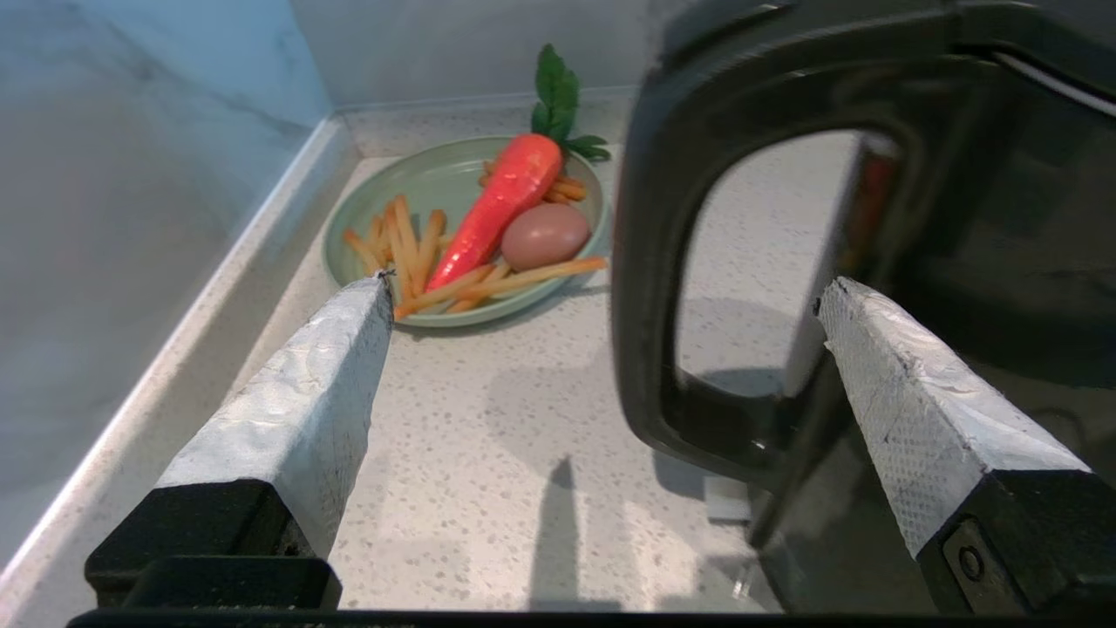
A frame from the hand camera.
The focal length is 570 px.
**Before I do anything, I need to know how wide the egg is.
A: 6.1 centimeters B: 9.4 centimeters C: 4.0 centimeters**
C

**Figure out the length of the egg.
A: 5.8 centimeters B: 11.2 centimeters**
A

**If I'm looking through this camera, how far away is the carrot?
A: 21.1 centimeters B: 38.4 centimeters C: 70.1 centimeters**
B

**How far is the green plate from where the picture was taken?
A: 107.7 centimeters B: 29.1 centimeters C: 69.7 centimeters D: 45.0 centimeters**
D

